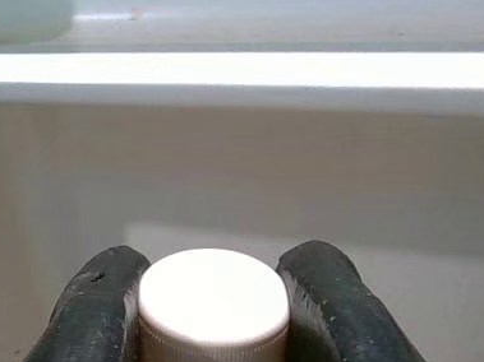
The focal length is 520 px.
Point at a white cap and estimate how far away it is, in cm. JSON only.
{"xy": [213, 305], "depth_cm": 8.2}
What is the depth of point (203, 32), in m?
0.19
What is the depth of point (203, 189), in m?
0.22
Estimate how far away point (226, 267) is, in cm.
9.1
